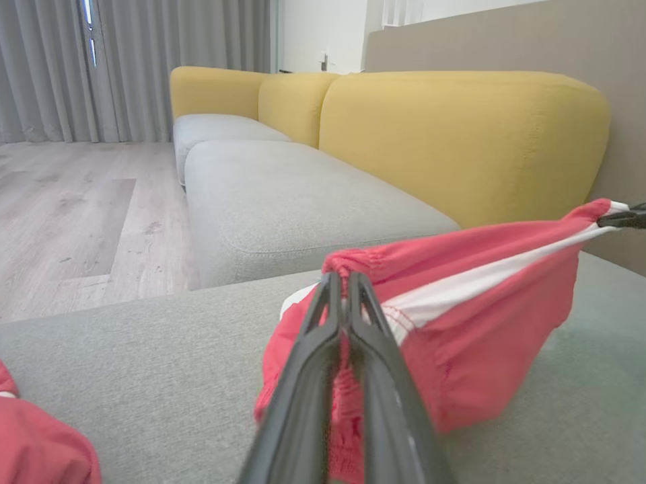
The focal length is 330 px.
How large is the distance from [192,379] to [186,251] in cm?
107.6

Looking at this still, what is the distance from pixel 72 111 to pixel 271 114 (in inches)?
75.08

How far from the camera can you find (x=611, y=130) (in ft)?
2.49

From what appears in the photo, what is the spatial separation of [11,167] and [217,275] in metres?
2.39

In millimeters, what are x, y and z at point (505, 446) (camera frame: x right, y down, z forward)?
(124, 139, 207)

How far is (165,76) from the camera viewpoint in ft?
10.03

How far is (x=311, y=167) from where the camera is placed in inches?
40.82

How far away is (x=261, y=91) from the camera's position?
246.5cm

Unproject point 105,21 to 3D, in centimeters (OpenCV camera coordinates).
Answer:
(-176.2, -179.5, 275.8)

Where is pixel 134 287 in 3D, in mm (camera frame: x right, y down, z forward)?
(-567, 138, 1019)

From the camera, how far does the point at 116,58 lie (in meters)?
2.88

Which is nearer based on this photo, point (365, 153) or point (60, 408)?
point (60, 408)

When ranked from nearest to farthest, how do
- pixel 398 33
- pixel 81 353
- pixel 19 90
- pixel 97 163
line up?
pixel 81 353
pixel 398 33
pixel 97 163
pixel 19 90

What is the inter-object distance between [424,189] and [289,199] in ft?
1.37

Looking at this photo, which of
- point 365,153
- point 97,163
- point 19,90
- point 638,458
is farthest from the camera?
point 19,90

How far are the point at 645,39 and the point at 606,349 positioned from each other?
0.81 metres

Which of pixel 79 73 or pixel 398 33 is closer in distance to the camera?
pixel 398 33

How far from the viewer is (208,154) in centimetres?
120.5

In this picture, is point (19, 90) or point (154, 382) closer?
point (154, 382)

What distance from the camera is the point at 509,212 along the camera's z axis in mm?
726

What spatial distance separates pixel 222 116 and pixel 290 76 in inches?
23.21

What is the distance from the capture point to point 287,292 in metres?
0.38

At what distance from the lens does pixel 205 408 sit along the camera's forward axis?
226 mm
